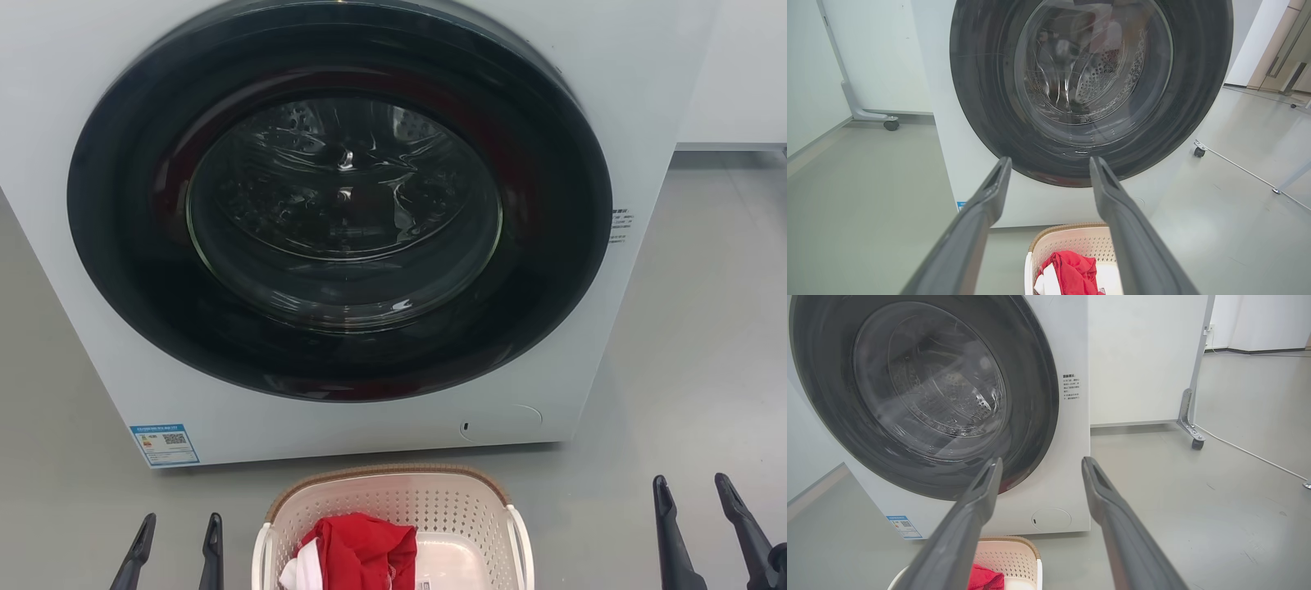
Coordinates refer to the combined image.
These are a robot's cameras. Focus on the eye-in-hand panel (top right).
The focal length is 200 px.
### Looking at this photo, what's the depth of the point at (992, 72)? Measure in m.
Estimated at 0.348 meters.

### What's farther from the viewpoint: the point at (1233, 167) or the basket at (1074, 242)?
The point at (1233, 167) is the farther one.

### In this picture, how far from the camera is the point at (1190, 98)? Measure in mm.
402 millimeters or so.

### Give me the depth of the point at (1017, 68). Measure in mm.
Estimated at 368 millimeters.

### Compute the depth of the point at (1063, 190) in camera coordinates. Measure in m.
The point at (1063, 190) sits about 0.547 meters away.

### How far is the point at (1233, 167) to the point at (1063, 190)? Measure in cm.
113.1 centimeters

